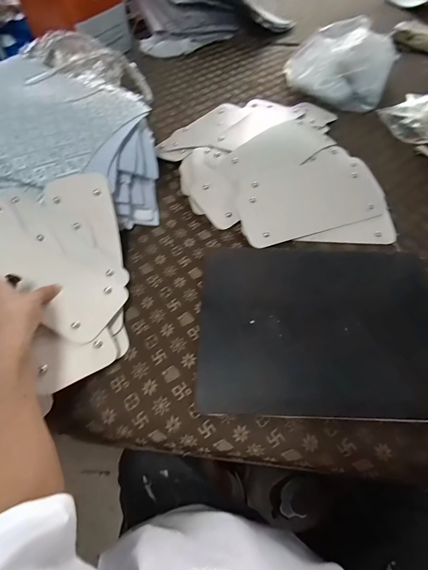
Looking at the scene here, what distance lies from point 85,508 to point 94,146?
102.8cm

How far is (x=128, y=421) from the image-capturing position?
0.425 m

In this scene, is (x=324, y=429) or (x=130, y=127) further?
(x=130, y=127)

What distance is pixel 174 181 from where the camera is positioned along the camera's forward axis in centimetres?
67.4

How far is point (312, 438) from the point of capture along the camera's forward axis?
15.99 inches

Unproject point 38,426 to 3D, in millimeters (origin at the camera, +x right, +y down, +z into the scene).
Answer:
(-194, 156, 332)

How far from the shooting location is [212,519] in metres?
0.352

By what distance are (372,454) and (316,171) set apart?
0.508m

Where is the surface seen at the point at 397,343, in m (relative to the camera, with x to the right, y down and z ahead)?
(0.287, 0.092, 0.473)

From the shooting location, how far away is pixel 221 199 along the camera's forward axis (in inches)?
24.16

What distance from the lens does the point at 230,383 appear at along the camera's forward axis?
451 millimetres

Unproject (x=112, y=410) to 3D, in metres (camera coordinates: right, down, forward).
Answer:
(-0.146, 0.179, 0.431)

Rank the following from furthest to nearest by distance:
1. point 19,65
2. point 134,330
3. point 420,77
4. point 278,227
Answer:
1. point 420,77
2. point 19,65
3. point 278,227
4. point 134,330

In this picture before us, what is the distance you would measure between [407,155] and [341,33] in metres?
0.391

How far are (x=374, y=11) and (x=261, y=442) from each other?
1.752 m

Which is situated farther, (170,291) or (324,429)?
(170,291)

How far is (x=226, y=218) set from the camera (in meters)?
0.610

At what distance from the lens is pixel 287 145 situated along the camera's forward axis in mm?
661

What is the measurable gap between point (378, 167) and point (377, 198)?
16.0 centimetres

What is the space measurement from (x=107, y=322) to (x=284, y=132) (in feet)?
1.851

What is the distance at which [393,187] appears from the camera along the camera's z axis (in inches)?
27.06

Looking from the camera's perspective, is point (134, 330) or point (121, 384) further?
point (134, 330)

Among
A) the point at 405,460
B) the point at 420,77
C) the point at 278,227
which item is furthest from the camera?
the point at 420,77
